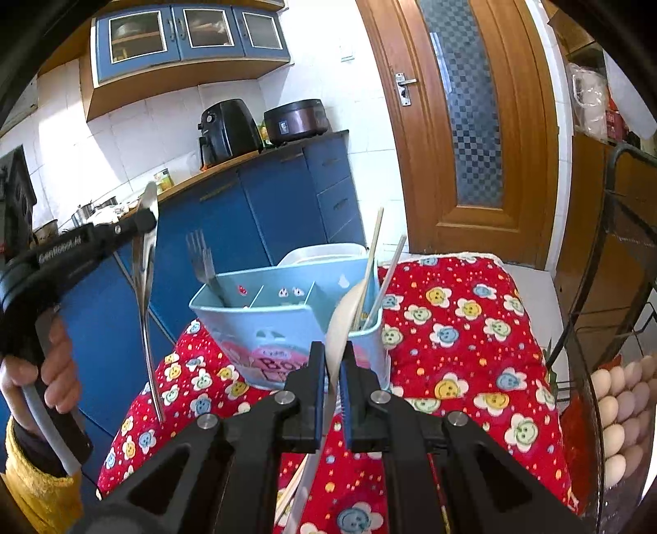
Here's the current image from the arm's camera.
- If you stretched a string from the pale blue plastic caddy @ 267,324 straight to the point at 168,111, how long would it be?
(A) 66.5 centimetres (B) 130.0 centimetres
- (B) 130.0 centimetres
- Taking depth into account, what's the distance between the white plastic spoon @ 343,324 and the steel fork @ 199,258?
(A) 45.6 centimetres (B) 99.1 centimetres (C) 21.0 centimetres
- (C) 21.0 centimetres
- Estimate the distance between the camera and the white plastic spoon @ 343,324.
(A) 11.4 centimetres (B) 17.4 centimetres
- (A) 11.4 centimetres
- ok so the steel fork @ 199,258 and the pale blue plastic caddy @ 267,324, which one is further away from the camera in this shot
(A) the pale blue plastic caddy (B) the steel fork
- (B) the steel fork
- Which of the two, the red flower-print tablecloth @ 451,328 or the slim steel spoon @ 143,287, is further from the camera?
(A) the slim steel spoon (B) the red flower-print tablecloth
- (B) the red flower-print tablecloth
